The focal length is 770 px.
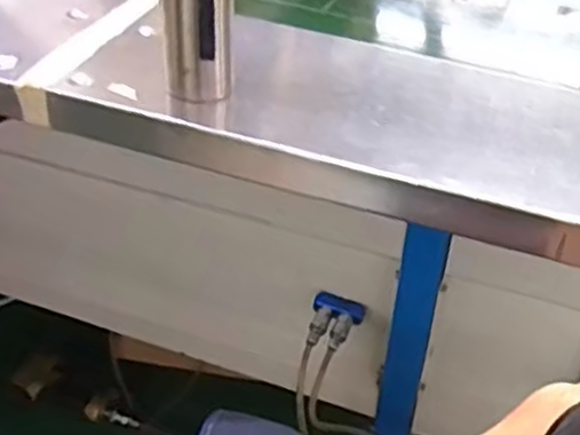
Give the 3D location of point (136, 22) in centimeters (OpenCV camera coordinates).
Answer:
(-16.8, -21.8, 89.1)

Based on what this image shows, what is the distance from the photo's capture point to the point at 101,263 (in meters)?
1.226

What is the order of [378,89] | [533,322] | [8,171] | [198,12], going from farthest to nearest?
1. [8,171]
2. [533,322]
3. [378,89]
4. [198,12]

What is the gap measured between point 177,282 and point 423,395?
0.417 meters

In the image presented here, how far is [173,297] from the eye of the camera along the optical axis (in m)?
1.231

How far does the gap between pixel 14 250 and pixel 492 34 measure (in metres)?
1.876

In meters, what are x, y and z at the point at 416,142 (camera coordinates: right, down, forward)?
(0.124, -0.072, 0.735)

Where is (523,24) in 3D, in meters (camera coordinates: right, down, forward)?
(0.807, -0.666, 2.584)

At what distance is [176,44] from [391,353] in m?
0.488

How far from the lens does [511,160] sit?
705 millimetres

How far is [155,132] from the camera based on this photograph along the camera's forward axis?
0.793 metres

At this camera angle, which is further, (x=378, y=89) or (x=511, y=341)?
(x=511, y=341)

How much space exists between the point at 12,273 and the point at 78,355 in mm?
215

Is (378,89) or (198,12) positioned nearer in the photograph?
(198,12)

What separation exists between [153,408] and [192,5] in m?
0.830

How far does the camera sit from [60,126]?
0.788m

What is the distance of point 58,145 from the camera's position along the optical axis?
3.472 ft

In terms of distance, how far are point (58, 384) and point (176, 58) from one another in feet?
2.624

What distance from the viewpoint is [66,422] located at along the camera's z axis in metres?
1.324

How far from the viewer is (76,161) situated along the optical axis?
1.080m

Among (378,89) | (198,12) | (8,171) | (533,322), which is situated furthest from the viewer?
(8,171)

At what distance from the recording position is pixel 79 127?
0.794 metres

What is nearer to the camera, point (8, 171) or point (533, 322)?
point (533, 322)
